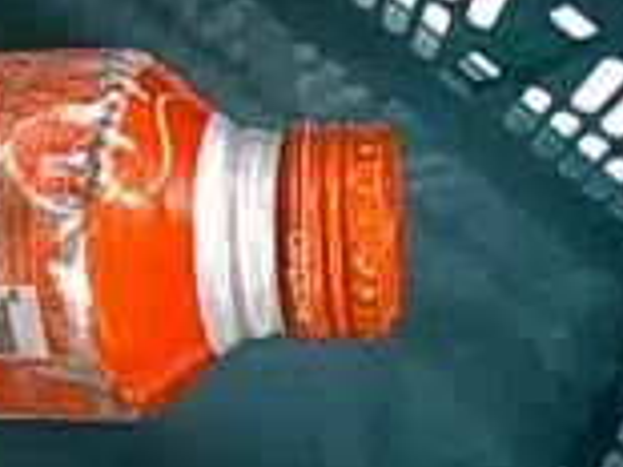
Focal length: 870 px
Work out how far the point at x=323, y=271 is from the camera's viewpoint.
About 14.9 cm

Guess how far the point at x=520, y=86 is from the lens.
About 29.0 cm

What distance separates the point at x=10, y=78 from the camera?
About 15.2 cm

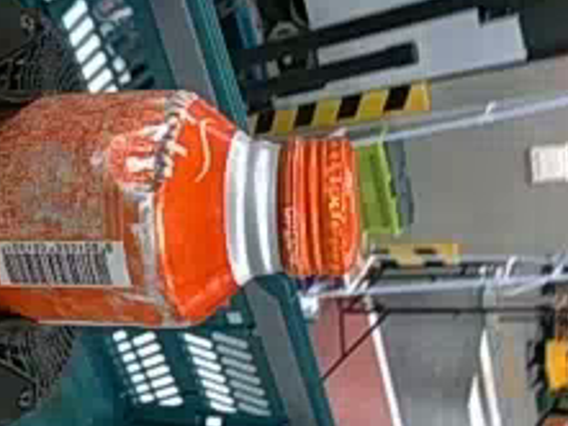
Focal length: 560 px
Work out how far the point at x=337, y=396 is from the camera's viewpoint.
About 306.3 cm

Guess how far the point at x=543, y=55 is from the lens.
About 125.1 cm

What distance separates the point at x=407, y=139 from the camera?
About 212.9 cm

